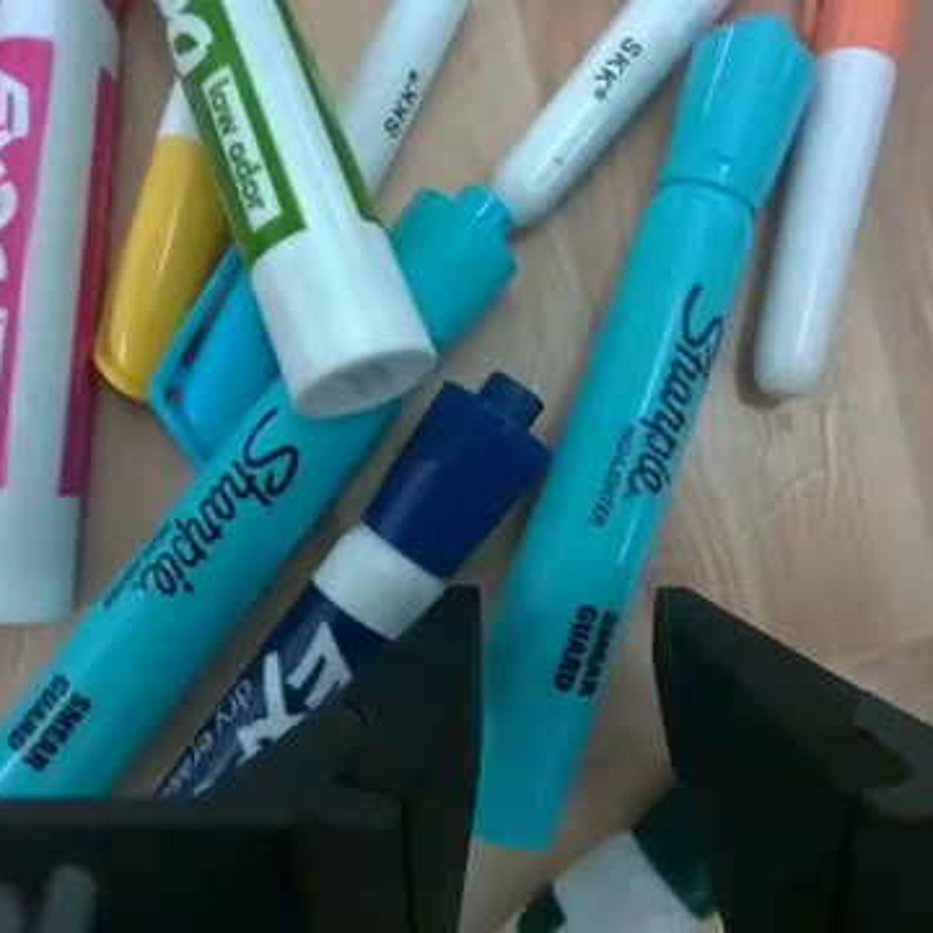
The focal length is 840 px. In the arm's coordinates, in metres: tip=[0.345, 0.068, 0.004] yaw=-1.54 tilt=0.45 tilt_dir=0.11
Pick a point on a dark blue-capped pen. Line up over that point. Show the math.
Dark blue-capped pen: pixel (431, 506)
Going straight down, the gripper lands at: (569, 614)
Offset right in the image ≈ -0.018 m
Offset up in the image ≈ 0.015 m
Image right, in the arm's axes = (cos(yaw), sin(yaw)) = (cos(-1.54), sin(-1.54)) = (0.031, -1.000)
Image up, in the arm's axes = (-sin(yaw), cos(yaw)) = (1.000, 0.031)
Move = offset right × image right + offset up × image up = -0.018 × (0.031, -1.000) + 0.015 × (1.000, 0.031) = (0.014, 0.018) m
Target = tip + move = (0.345, 0.068) + (0.014, 0.018) = (0.359, 0.086) m
Length of the move = √(0.014² + 0.018²) = 0.023 m
Already lined up (within 0.02 m)? 0.023 ≥ 0.02, so no
